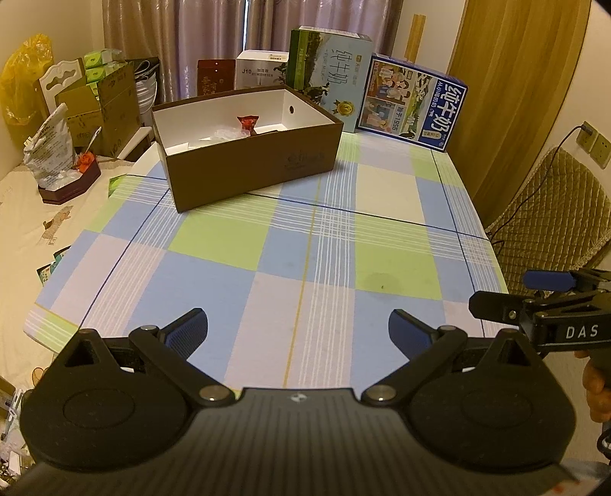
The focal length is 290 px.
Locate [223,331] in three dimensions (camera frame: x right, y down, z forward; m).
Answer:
(-0.095, 0.113, 0.342)

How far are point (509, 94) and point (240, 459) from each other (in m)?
1.068

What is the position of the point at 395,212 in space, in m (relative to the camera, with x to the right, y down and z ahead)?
(0.192, -0.059, 0.538)

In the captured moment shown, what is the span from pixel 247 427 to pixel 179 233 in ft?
1.444

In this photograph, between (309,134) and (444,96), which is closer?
(309,134)

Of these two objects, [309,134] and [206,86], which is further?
[206,86]

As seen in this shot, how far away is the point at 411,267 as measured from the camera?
44.9 centimetres

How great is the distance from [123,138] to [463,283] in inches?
58.80

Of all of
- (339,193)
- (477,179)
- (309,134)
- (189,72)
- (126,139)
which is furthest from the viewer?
(189,72)

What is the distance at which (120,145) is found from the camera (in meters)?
1.142

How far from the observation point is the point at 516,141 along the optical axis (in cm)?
76.7

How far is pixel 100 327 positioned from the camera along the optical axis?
30.9cm

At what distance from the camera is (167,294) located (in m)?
0.365

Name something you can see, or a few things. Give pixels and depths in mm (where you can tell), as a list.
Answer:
- woven chair [553,213]
- foil bag [50,145]
- brown cardboard box [251,163]: 483 mm
- clear packet [228,133]
- checked tablecloth [313,244]: 460 mm
- red wrapper [247,123]: 627 mm

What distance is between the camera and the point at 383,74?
2.094 feet

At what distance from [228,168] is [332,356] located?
1.106 feet

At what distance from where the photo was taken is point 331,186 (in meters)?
0.572

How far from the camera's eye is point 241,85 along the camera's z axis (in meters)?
0.665
